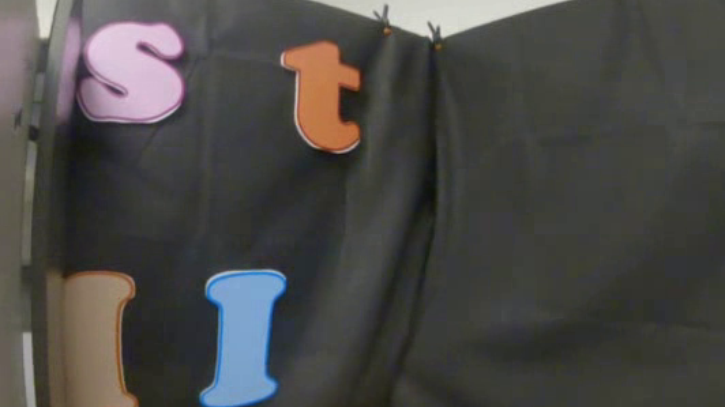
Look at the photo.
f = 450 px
What is the depth value of pixel (439, 244)? (in cm) Just the number.
Answer:
105.5
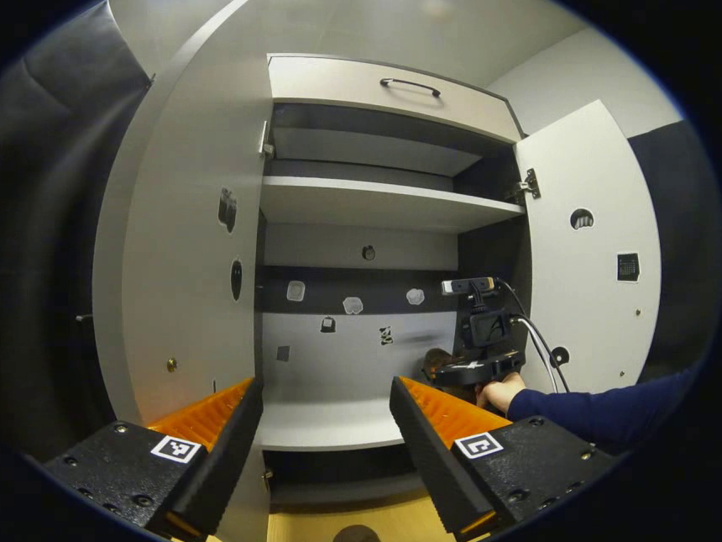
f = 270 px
What is the depth value of pixel (340, 337)? (in cm) Just the number.
Answer:
60.4
